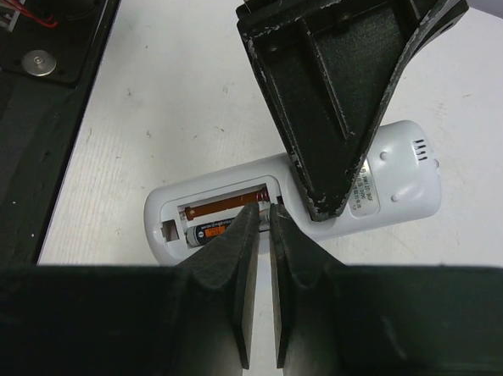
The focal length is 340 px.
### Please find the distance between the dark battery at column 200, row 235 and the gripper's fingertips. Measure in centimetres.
3.2cm

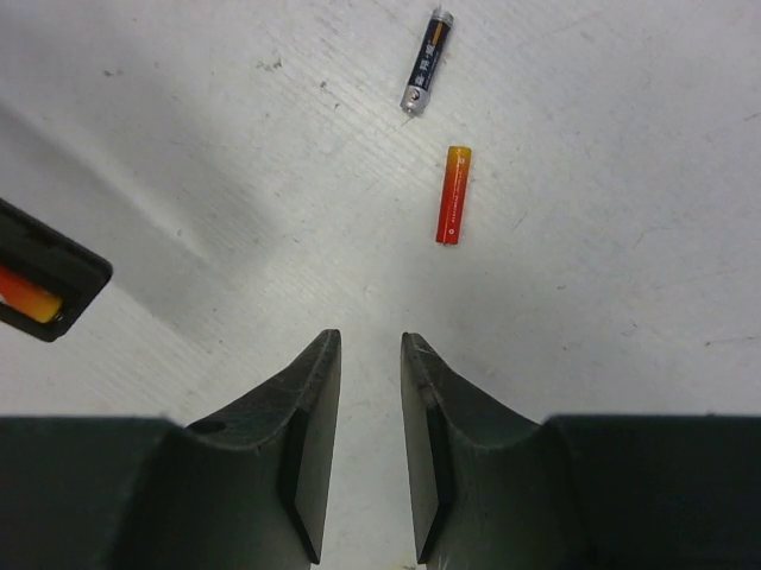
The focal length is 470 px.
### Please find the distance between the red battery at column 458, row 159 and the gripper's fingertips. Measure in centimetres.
9.8cm

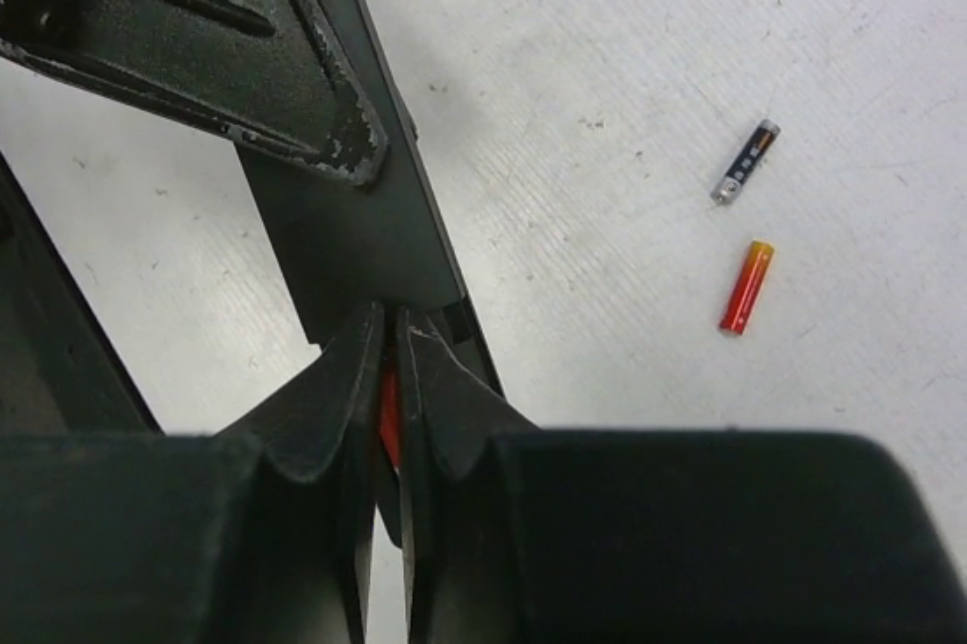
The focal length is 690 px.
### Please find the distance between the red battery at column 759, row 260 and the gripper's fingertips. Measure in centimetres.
22.8cm

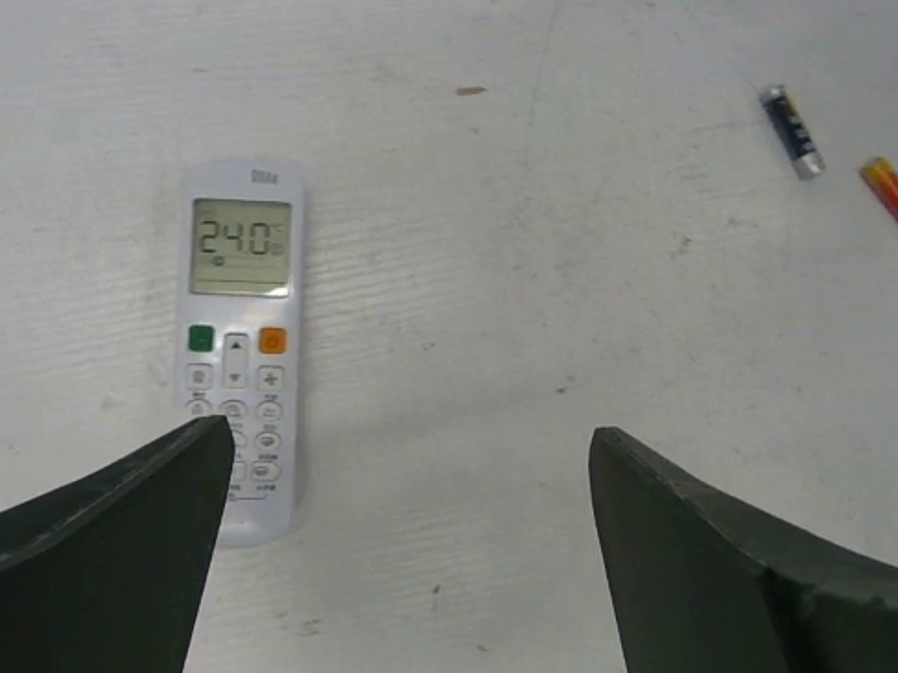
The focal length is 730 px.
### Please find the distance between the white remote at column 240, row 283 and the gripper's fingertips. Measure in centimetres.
14.8cm

